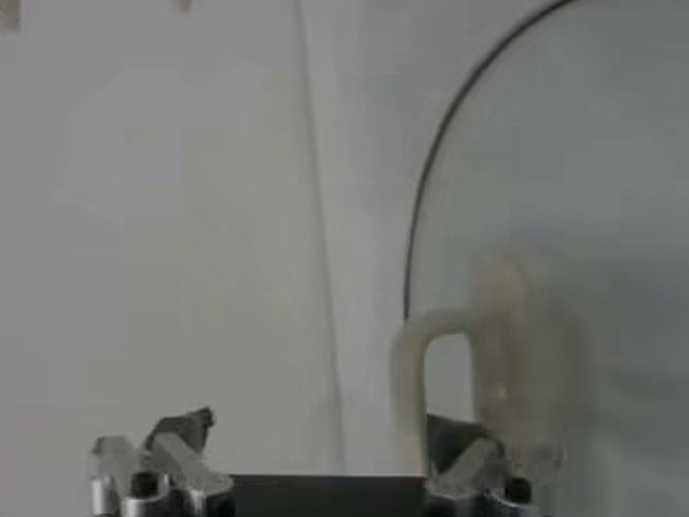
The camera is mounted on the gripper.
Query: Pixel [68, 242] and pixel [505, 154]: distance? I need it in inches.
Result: about 15.2 in
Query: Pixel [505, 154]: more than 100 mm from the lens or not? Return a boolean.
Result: true
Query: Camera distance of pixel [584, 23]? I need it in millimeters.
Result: about 195 mm
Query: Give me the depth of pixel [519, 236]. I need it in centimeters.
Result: about 24.2 cm
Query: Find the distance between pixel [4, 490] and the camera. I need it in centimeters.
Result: about 45.7 cm
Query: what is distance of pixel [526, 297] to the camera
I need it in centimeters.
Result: about 24.3 cm
